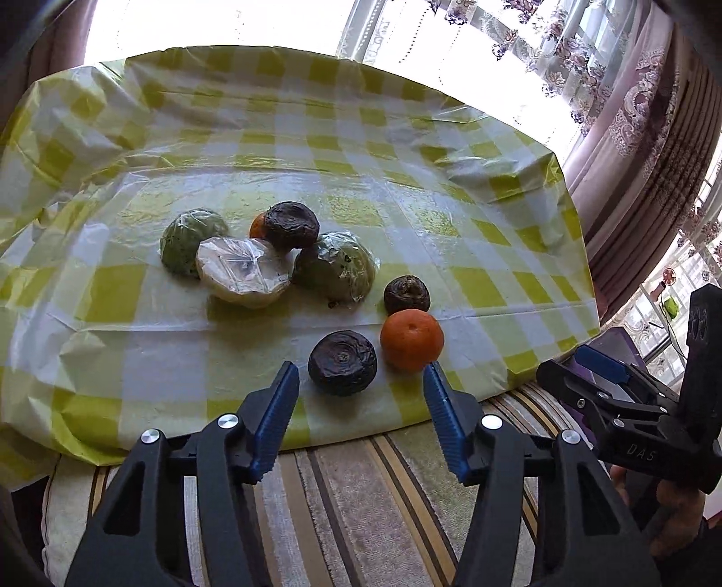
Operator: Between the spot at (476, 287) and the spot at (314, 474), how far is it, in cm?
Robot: 23.5 cm
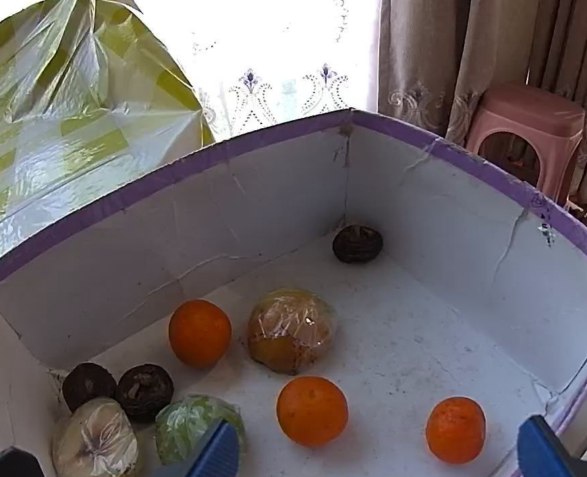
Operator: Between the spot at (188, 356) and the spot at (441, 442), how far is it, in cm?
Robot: 16.5 cm
